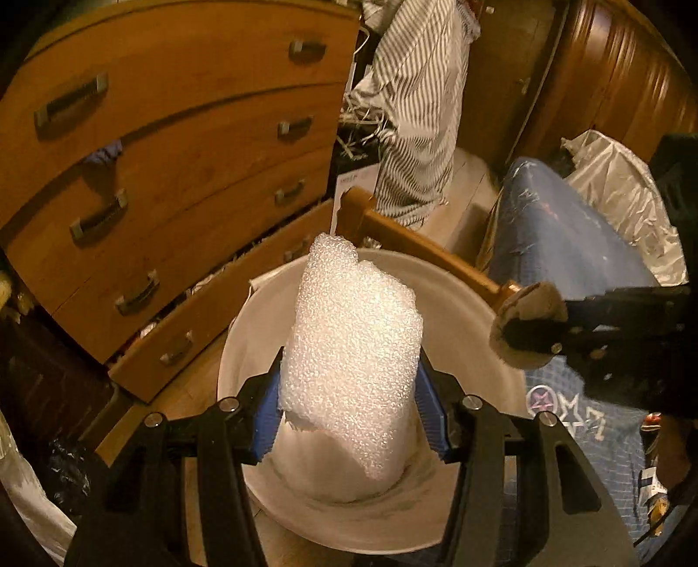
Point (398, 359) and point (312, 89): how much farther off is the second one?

35.6 cm

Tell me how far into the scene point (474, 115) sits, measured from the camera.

187.9 cm

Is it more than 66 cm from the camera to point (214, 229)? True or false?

false

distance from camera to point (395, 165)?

91.2 cm

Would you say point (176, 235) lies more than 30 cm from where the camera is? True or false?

true

